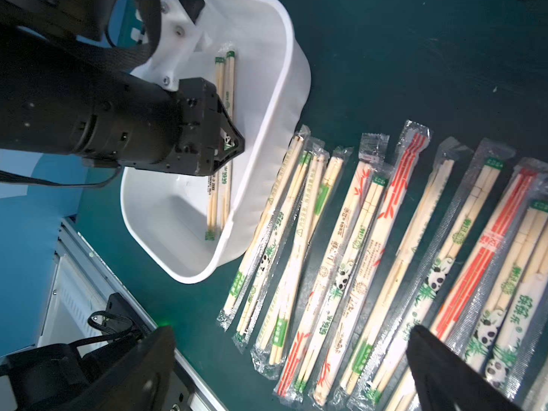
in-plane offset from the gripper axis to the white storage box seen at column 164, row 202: 155 mm left, 53 mm down.
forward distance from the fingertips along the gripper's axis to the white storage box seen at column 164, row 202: 222 mm.
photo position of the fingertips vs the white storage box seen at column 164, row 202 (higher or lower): Lower.
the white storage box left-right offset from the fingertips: 155 mm left.
